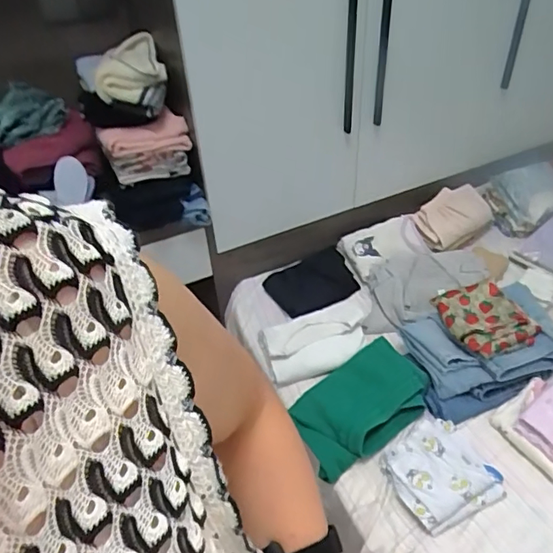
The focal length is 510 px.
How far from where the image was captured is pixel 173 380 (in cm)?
20.7

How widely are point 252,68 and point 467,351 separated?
77.6cm

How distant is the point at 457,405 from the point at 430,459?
14.7 centimetres

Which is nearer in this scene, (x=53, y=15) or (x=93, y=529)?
(x=93, y=529)

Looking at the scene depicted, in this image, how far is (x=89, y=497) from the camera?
0.544ft

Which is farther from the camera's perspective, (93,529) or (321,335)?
(321,335)

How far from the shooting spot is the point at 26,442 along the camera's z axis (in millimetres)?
153

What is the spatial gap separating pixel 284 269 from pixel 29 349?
1212mm

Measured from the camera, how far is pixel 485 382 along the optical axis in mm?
1032

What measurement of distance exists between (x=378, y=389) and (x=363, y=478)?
185mm

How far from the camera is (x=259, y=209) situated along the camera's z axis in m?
1.599

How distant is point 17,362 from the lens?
6.22 inches

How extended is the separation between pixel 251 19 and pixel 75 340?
3.230 ft

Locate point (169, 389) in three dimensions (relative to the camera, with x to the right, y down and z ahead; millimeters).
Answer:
(-43, 45, 205)

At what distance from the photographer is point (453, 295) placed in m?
1.113

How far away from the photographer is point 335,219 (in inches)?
55.32

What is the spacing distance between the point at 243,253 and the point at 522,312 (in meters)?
0.702

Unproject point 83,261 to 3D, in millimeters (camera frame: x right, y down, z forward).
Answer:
(-68, -5, 180)

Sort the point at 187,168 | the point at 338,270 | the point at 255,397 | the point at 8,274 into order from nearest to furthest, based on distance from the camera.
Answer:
the point at 8,274, the point at 255,397, the point at 187,168, the point at 338,270

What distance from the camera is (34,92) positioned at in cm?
132.2

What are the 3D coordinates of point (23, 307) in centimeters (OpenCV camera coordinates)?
(-8.0, 1.0, 16.2)

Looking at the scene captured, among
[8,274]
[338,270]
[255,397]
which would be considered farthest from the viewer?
[338,270]

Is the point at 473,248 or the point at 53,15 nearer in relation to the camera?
the point at 53,15
